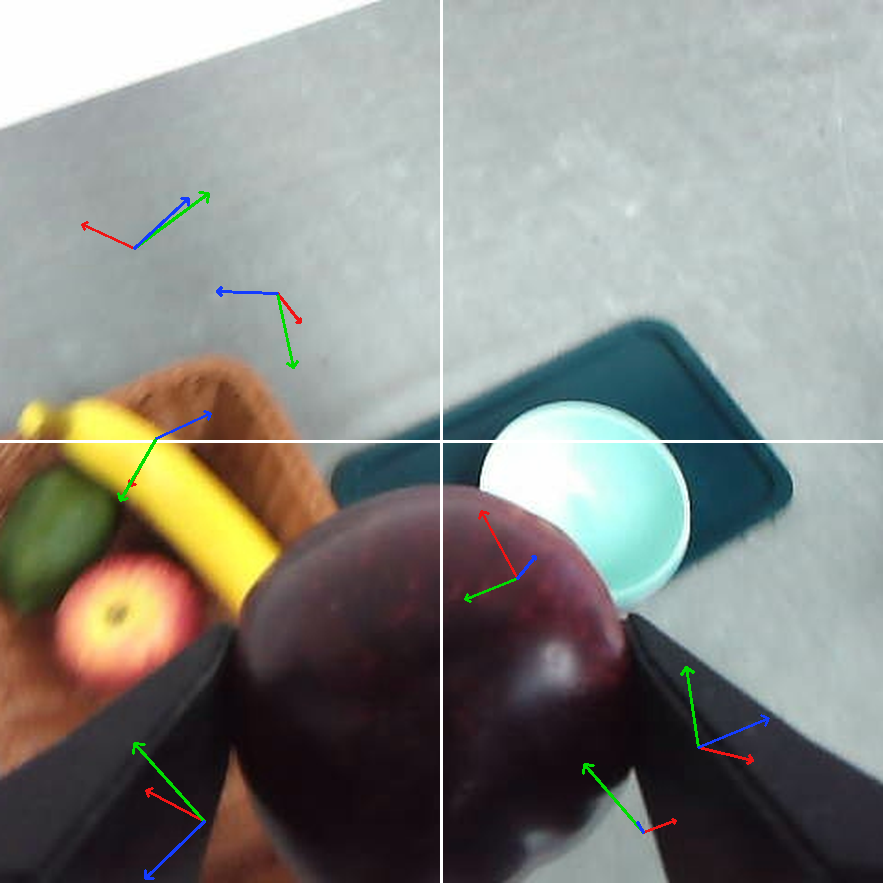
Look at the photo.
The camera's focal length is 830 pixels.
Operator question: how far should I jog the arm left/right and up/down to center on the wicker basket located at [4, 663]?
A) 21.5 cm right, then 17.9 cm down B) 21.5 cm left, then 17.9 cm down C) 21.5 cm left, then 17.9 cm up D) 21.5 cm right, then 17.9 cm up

B

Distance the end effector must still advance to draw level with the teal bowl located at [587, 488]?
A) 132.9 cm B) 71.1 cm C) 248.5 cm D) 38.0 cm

D

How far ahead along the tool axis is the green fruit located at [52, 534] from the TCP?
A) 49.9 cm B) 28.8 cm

B

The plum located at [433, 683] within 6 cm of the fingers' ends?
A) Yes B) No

A

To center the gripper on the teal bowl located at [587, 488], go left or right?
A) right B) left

A

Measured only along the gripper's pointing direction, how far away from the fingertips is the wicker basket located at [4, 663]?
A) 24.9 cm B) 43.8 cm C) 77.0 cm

A

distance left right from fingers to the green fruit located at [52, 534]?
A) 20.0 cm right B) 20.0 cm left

B

